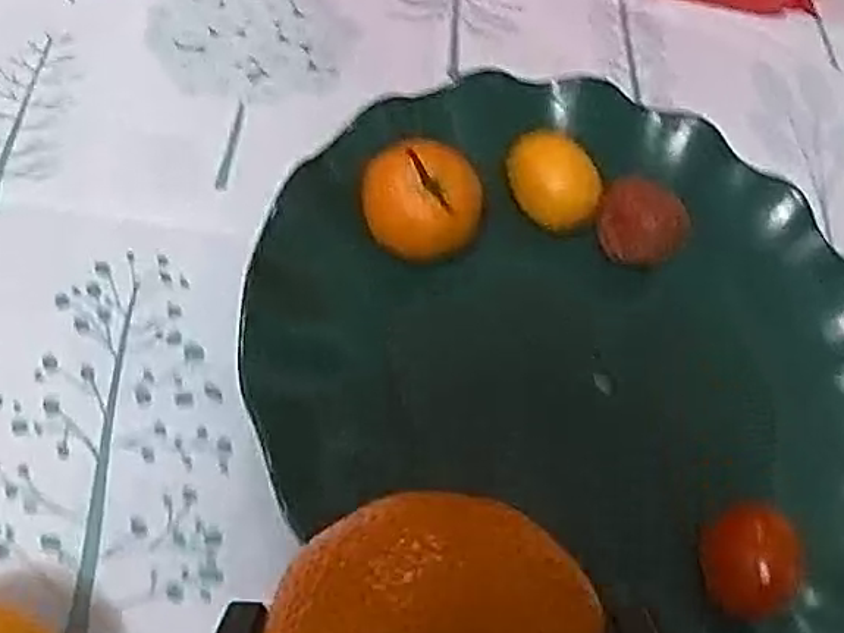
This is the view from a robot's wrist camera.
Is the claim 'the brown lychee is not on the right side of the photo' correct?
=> no
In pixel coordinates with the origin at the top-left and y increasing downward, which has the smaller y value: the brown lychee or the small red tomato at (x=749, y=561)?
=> the brown lychee
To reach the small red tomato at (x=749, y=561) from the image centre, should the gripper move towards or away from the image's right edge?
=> towards
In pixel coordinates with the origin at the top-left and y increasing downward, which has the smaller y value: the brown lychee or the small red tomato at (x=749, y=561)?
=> the brown lychee
